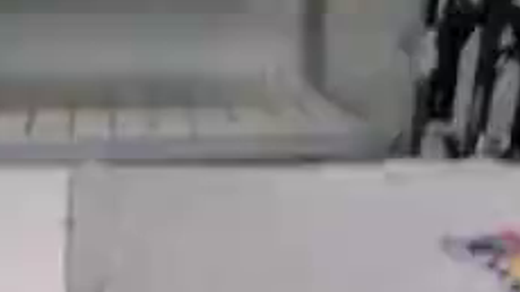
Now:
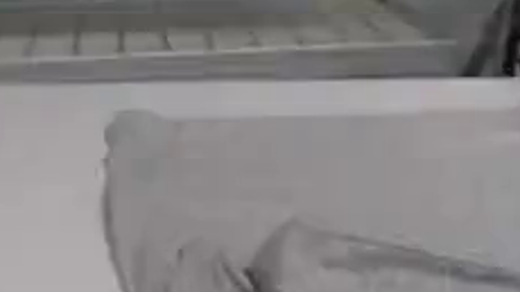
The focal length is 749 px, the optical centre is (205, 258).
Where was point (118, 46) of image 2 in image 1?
[69, 126]
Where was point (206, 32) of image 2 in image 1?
[152, 113]
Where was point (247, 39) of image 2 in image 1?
[188, 120]
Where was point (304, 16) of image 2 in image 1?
[242, 98]
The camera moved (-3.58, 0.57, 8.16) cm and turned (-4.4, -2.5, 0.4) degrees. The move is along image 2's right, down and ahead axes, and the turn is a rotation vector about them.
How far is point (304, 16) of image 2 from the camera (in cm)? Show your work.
In image 1: (242, 98)
Lens distortion: small
Corrected for the turn = (242, 98) rotated by (4.4, 2.5, -0.4) degrees = (275, 36)
Disparity in x = 275 - 304 = -29 px
Pixels from centre = 275 - 205 = 70 px
Depth = (focal length * move right - pixels from centre * move ahead) / disparity = (749 * (-3.58) - 70 * 8.16) / (-29) = (-2681.42 - 571.2) / (-29) = -3252.62 / (-29) = 112.2 cm
